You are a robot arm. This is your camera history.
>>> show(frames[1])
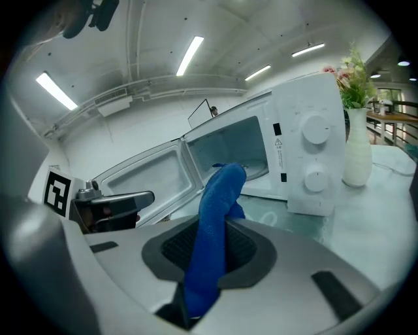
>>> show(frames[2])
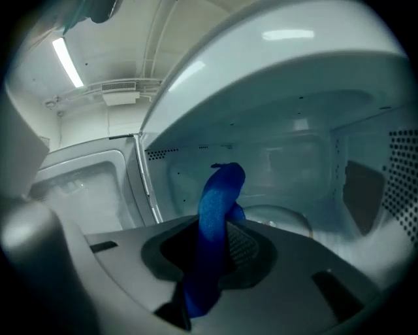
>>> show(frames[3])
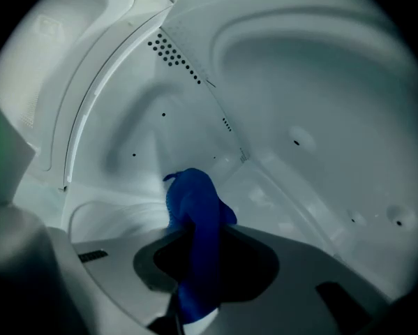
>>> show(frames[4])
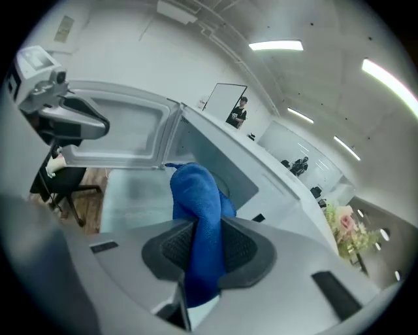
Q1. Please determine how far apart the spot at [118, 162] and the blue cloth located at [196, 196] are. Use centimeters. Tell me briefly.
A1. About 32.6 centimetres.

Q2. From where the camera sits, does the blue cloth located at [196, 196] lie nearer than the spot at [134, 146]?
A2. Yep.

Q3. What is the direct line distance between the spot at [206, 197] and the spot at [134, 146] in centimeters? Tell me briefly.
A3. Roughly 30.0 centimetres.

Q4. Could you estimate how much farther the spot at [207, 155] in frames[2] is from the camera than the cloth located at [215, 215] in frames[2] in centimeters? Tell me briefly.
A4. The spot at [207, 155] in frames[2] is farther by 15.5 centimetres.

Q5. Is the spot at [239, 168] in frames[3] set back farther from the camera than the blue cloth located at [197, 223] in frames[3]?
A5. Yep.

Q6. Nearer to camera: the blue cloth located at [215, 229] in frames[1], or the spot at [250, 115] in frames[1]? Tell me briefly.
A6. The blue cloth located at [215, 229] in frames[1] is nearer.

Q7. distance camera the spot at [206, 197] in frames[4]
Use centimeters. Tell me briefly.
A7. I'd say 10.6 centimetres.

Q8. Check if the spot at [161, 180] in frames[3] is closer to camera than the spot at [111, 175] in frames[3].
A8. Nope.

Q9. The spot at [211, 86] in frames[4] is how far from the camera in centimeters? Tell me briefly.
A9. It's about 278.8 centimetres away.

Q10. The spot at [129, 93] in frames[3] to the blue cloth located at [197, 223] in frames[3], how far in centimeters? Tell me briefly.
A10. Around 13.1 centimetres, point to point.

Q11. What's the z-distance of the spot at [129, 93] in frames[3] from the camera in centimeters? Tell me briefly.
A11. Roughly 6.6 centimetres from the viewpoint.

